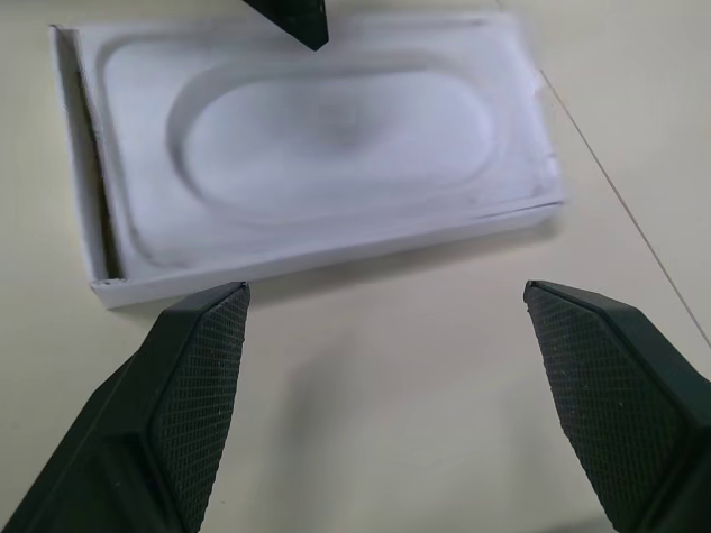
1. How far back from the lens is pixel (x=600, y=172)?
9.9 inches
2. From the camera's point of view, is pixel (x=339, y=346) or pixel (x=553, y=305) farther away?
Pixel (x=339, y=346)
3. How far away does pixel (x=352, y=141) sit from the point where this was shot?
7.0 inches
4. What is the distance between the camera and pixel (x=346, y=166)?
6.9 inches
